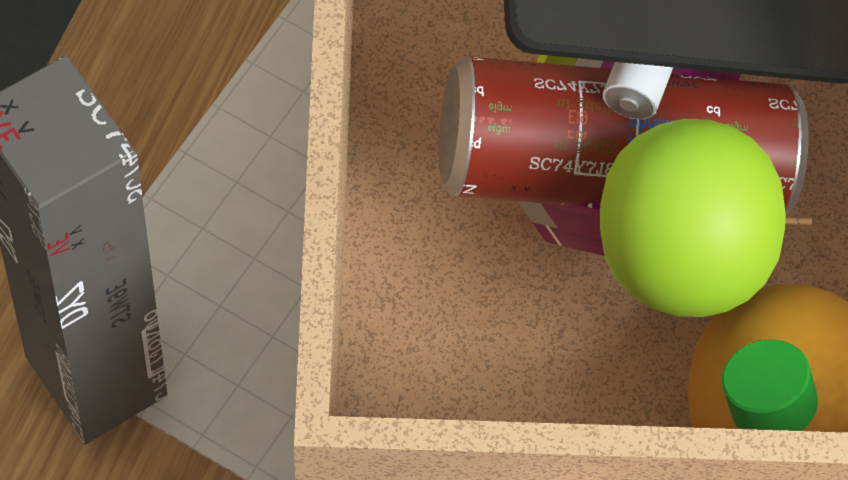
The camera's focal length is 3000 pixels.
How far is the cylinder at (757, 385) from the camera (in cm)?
107.6
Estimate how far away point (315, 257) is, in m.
1.011
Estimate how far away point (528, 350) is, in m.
1.181
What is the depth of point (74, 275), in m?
1.034
